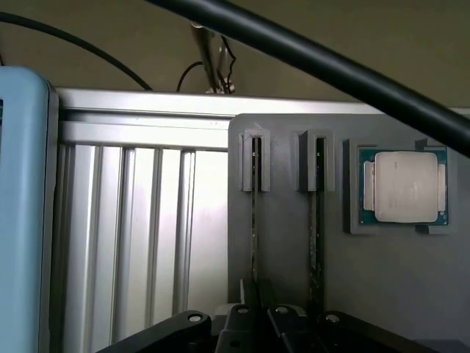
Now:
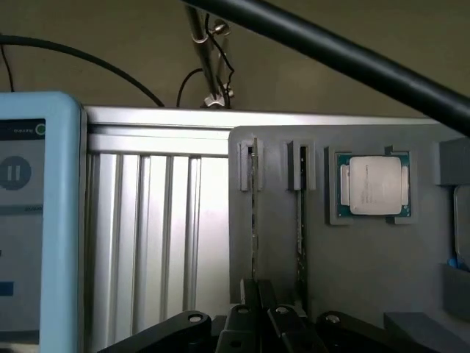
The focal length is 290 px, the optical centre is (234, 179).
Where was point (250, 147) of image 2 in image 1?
[254, 138]
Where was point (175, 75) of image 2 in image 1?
[175, 70]
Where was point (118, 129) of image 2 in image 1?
[98, 117]
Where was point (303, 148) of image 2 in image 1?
[321, 140]
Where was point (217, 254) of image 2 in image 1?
[213, 263]
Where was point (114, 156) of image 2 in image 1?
[93, 148]
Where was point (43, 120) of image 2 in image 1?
[1, 101]
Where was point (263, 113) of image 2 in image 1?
[270, 99]
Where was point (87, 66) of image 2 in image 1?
[83, 59]
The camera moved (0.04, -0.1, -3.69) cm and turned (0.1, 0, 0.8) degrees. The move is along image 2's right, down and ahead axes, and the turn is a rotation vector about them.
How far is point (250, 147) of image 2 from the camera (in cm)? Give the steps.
Same point in image 1: (254, 138)
Lens distortion: small
Corrected for the turn = (254, 138) rotated by (-0.1, 0, -0.8) degrees = (253, 138)
Parallax in y = 138 − 147 = -9 px, too small to triangulate
Depth ≈ 20.0 cm
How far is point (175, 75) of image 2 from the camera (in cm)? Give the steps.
Same point in image 1: (175, 70)
Lens distortion: small
Corrected for the turn = (175, 70) rotated by (-0.1, 0, -0.8) degrees = (174, 71)
Parallax in y = 71 − 75 = -4 px, too small to triangulate
Depth ≈ 109.9 cm
